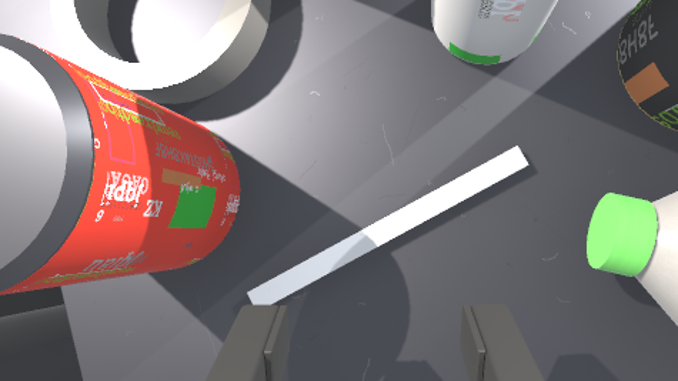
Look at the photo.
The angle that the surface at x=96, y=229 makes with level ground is 90°.
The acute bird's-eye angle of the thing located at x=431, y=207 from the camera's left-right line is 28°.
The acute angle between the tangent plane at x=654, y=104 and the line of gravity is 0°.
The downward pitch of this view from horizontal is 79°.
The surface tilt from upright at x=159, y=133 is 0°.
